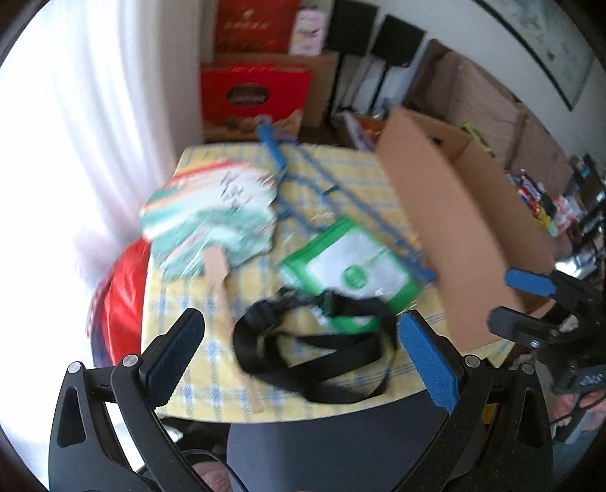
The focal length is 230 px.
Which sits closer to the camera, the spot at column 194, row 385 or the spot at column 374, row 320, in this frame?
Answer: Of the spot at column 374, row 320 and the spot at column 194, row 385, the one nearer the lens is the spot at column 194, row 385.
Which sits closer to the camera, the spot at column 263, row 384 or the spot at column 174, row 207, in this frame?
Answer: Of the spot at column 174, row 207 and the spot at column 263, row 384, the one nearer the lens is the spot at column 263, row 384.
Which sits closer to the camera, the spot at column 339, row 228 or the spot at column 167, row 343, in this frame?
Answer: Of the spot at column 167, row 343 and the spot at column 339, row 228, the one nearer the lens is the spot at column 167, row 343.
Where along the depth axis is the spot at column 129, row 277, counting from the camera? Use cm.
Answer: The range from the camera to the spot at column 129, row 277 is 31.8 centimeters.
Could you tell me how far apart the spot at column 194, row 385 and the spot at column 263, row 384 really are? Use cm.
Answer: The 3D distance between the spot at column 194, row 385 and the spot at column 263, row 384 comes to 7.0 centimeters.
